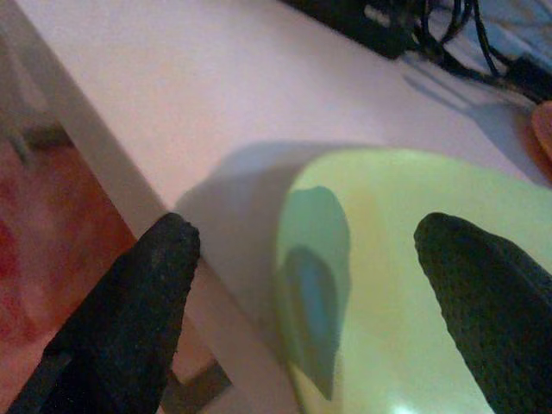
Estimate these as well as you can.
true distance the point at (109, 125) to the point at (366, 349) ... 0.12 m
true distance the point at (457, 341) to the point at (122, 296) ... 0.07 m
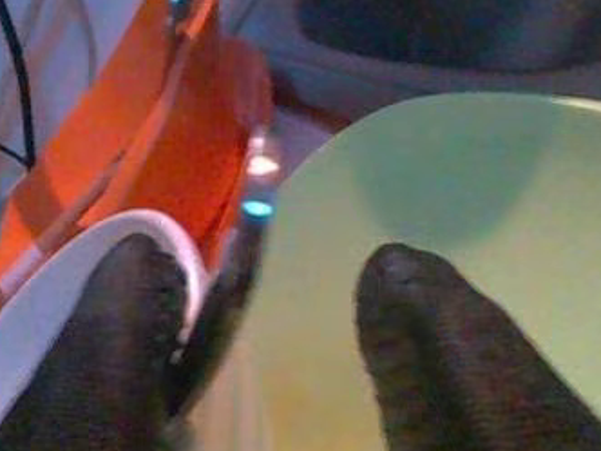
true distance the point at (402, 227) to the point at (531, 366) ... 0.12 m
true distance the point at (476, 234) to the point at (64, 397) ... 0.12 m
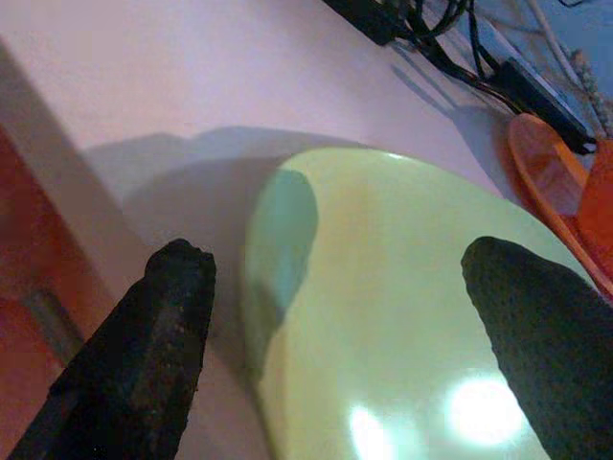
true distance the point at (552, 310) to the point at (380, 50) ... 0.27 m
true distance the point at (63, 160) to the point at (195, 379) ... 0.08 m
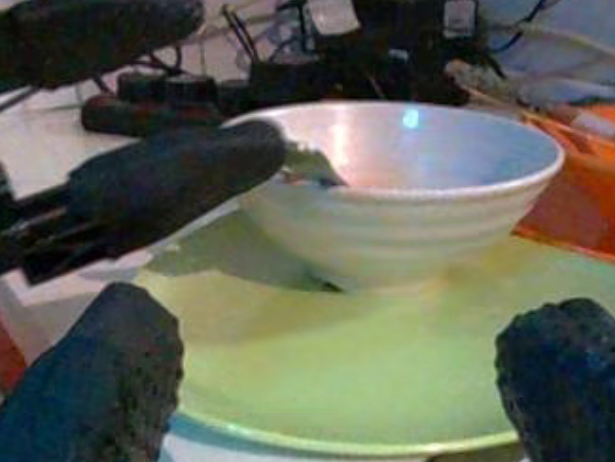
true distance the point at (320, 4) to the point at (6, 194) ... 0.60 m
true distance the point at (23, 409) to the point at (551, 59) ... 0.70 m
